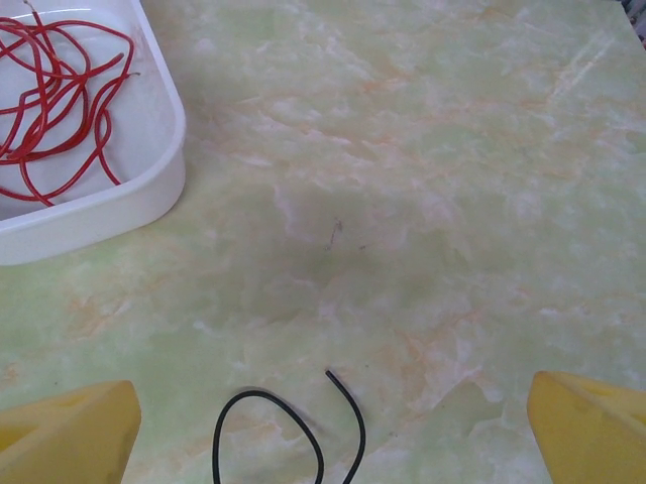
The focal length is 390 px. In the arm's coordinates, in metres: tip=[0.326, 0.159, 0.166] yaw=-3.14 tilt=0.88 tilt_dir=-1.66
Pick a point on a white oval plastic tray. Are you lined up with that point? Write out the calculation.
White oval plastic tray: pixel (95, 211)
Going straight down, the gripper lands at: (303, 416)
Gap right in the picture ≈ -0.116 m
Gap up in the picture ≈ 0.100 m
Picture right, in the arm's axes = (cos(yaw), sin(yaw)) = (cos(-3.14), sin(-3.14)) = (-1.000, -0.002)
Picture up, in the arm's axes = (-sin(yaw), cos(yaw)) = (0.002, -1.000)
Move = gap right × picture right + gap up × picture up = -0.116 × (-1.000, -0.002) + 0.100 × (0.002, -1.000) = (0.116, -0.100) m
New position = tip + move = (0.326, 0.159) + (0.116, -0.100) = (0.442, 0.059) m
Length of the move = √(0.116² + (-0.100)²) = 0.153 m
Lined up (within 0.02 m)? 0.153 ≥ 0.02, so no
